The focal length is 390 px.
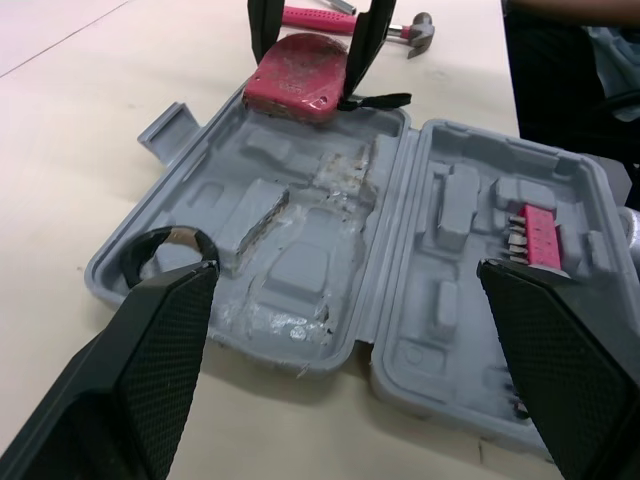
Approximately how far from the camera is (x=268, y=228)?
0.210 metres

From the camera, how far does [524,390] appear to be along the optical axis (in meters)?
0.081

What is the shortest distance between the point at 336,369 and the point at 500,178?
159 mm

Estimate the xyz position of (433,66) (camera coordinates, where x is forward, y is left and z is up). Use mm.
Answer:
(360, -107, 159)

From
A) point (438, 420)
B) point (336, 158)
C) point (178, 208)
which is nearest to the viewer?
point (438, 420)

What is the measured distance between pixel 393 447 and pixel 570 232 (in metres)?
0.152

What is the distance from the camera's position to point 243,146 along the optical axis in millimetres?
244

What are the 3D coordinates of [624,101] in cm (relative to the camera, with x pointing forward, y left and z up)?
(78.9, -62.9, 27.9)

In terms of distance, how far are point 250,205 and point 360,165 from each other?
0.078m

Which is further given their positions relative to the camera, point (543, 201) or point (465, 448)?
point (543, 201)

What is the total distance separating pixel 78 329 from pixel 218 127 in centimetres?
13.9

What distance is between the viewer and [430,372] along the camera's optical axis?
16.2cm

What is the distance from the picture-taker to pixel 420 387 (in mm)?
150

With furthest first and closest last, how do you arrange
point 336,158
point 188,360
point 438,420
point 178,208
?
point 336,158, point 178,208, point 438,420, point 188,360

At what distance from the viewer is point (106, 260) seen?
0.577 ft

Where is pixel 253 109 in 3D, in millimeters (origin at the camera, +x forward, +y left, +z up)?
(260, 43, 86)

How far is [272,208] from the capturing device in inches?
8.35

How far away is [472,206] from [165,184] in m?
0.170

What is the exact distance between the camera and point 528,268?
0.088 metres

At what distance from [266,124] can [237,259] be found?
0.376 ft

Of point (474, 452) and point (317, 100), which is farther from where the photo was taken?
point (317, 100)

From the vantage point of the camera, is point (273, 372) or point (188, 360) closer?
point (188, 360)

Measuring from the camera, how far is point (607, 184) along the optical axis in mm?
240
